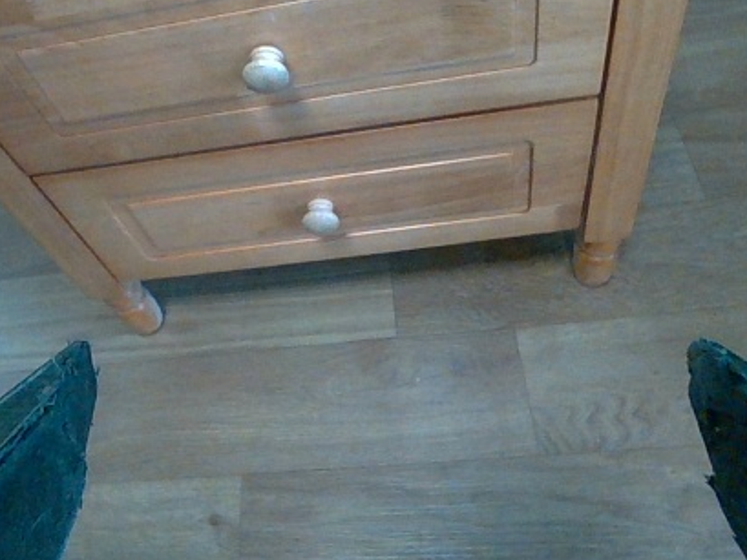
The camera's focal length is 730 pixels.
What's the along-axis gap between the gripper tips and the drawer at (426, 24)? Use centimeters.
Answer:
29.2 centimeters
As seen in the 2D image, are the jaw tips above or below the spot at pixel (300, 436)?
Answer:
above
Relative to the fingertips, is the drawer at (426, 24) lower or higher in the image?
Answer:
higher
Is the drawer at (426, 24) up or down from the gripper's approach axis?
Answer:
down
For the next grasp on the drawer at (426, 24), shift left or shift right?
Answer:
right
